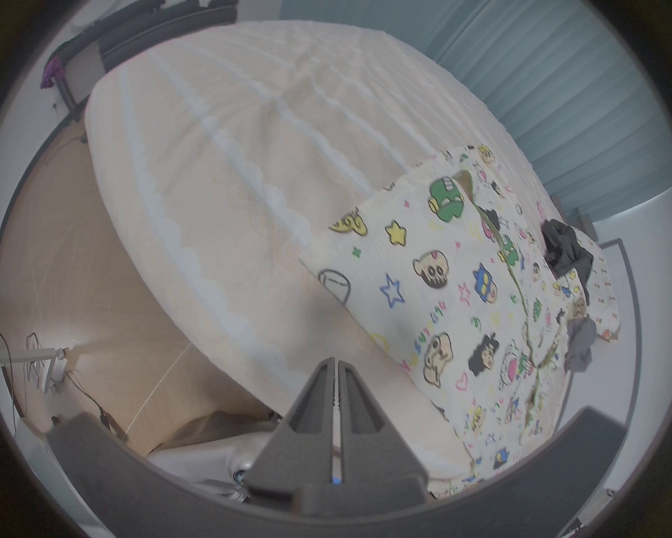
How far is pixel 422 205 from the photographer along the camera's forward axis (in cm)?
16.6

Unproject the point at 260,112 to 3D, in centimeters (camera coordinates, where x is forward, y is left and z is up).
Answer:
(14.1, 7.5, 15.9)

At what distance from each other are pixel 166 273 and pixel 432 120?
438 millimetres

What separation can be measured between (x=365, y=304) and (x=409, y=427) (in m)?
0.126

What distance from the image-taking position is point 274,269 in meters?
0.119

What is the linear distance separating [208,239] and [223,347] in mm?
76

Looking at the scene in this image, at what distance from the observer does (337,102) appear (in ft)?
0.601

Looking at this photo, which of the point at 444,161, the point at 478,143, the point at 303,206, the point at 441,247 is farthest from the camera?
the point at 478,143

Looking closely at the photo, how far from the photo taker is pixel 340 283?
0.423 ft

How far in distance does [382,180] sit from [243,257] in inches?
5.77

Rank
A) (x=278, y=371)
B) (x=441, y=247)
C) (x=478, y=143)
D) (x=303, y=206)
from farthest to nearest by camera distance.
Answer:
1. (x=478, y=143)
2. (x=441, y=247)
3. (x=303, y=206)
4. (x=278, y=371)

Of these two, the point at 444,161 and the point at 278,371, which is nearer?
the point at 278,371

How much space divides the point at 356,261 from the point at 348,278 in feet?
0.050

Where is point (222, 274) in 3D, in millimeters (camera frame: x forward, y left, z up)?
(109, 75, -3)

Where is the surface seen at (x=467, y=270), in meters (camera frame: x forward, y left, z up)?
(0.173, -0.146, -0.001)

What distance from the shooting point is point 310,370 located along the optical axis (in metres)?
0.114

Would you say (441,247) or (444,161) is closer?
(441,247)

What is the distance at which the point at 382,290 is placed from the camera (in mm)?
137

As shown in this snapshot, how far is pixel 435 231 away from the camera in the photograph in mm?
166

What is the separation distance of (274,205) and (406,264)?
0.116 metres

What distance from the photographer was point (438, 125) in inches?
9.97

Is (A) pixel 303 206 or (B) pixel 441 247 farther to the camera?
(B) pixel 441 247

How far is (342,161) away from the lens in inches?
6.21
